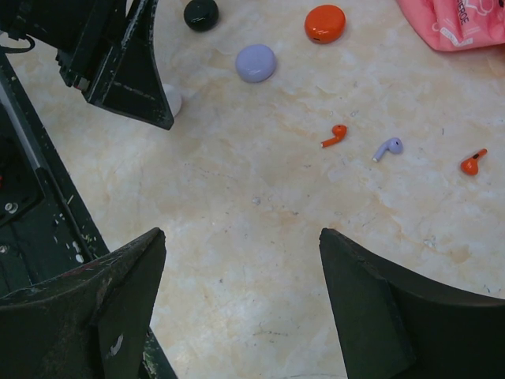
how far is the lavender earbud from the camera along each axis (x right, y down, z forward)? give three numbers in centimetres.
(14.3, -4.7, 31.3)

